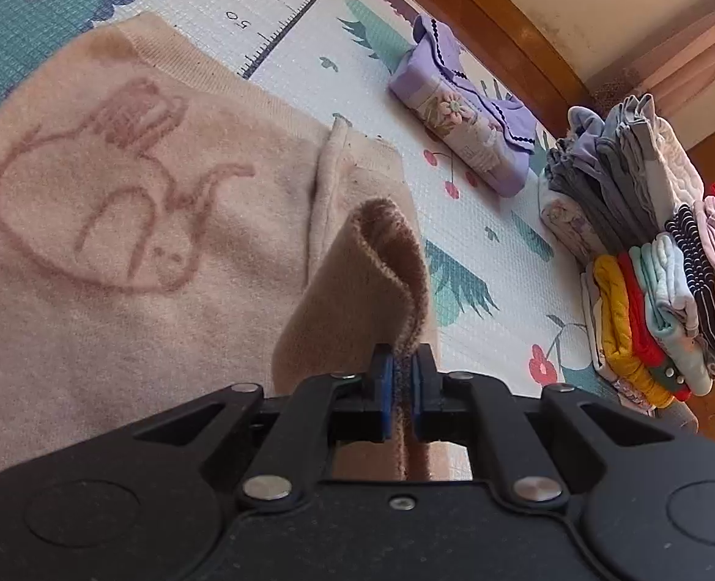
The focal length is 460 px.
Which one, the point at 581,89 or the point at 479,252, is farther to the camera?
the point at 581,89

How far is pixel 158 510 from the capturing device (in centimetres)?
5.7

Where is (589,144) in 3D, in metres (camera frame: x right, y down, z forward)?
(0.335, -0.210, 0.574)

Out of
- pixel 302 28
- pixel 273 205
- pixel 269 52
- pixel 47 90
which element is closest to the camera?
pixel 47 90

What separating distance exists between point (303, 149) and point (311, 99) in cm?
9.4

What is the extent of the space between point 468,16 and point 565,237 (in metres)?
0.956

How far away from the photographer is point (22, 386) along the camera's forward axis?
0.527 feet

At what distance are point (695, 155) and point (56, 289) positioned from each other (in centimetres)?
207.6

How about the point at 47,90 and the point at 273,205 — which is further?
the point at 273,205

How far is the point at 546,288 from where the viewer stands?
561 millimetres

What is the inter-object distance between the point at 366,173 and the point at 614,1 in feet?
4.802

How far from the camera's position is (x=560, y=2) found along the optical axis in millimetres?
1211

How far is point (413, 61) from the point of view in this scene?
1.616 feet

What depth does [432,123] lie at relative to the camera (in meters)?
0.521

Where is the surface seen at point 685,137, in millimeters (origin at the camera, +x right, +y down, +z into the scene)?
(1348, -610, 1444)

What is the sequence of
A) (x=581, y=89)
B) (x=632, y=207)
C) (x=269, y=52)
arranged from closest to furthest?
(x=269, y=52), (x=632, y=207), (x=581, y=89)

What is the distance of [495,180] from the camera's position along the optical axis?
1.825 ft

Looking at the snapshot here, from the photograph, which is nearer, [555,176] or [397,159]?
[397,159]

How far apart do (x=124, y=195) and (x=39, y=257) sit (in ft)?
0.212

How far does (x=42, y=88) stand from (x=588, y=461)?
0.313 meters

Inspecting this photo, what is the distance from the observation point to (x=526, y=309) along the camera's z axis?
19.69 inches

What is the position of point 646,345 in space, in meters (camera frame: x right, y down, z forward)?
(0.368, 0.079, 0.498)

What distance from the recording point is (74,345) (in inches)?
7.35
